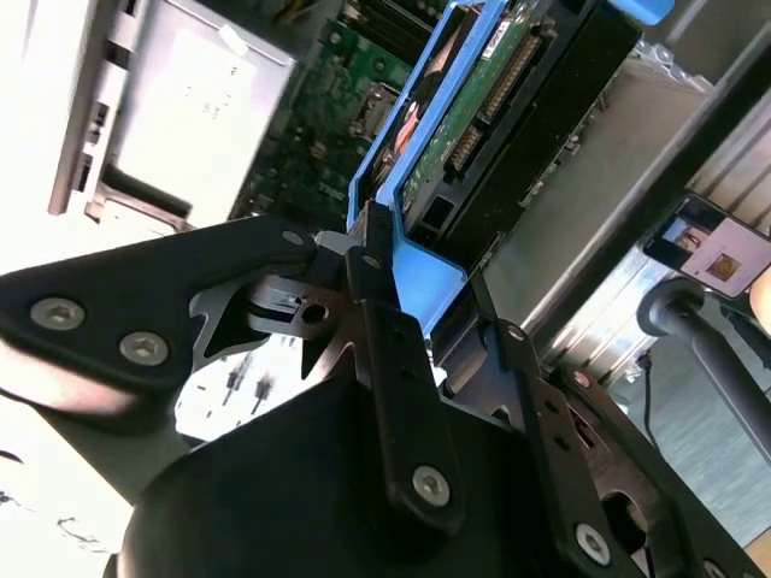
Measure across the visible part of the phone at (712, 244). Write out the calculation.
Physical size ≈ 7.9 cm
Edge pixels: (693, 279), (730, 214)
Apparent size = √((730 − 693)² + (279 − 214)²) = 75 px
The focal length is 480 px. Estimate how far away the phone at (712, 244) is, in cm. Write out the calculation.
Distance from the camera = focal length × physical size ÷ apparent size = 480 × 7.9 ÷ 75 = 50.6 cm
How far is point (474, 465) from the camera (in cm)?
7.9
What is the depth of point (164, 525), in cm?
5.3
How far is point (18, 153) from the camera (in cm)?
28.1
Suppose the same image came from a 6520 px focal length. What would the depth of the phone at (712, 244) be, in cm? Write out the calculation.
Distance from the camera = focal length × physical size ÷ apparent size = 6520 × 7.9 ÷ 75 = 686.8 cm
